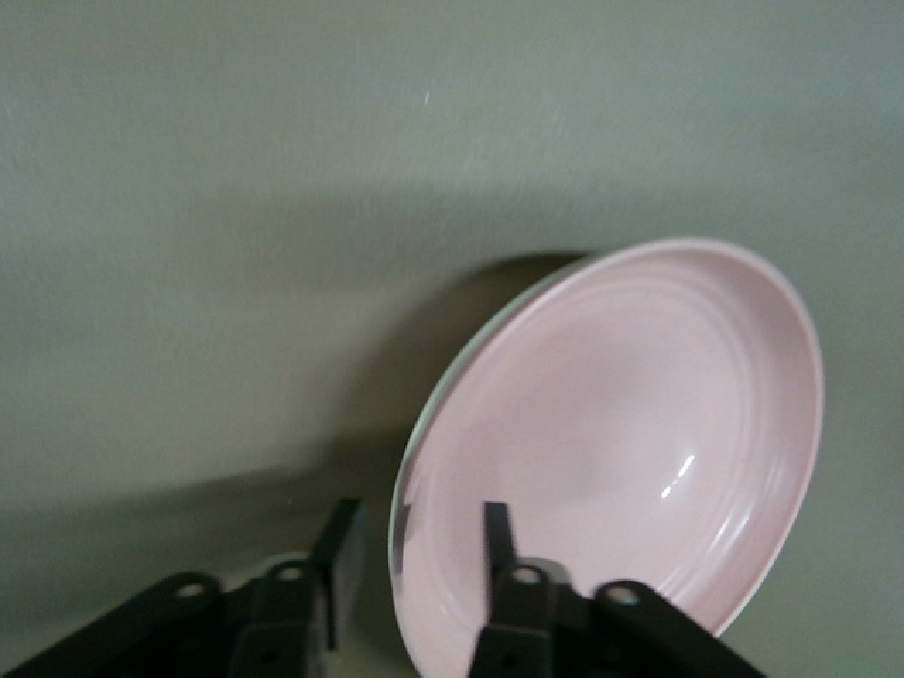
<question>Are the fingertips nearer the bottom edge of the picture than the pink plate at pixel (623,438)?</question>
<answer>yes</answer>
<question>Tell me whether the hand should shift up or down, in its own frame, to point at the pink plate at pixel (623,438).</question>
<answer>up</answer>
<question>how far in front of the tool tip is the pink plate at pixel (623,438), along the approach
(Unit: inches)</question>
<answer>2.1</answer>
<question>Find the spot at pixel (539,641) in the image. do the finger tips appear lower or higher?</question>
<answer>higher</answer>
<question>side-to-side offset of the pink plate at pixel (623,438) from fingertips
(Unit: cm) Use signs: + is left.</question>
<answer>-7.6</answer>
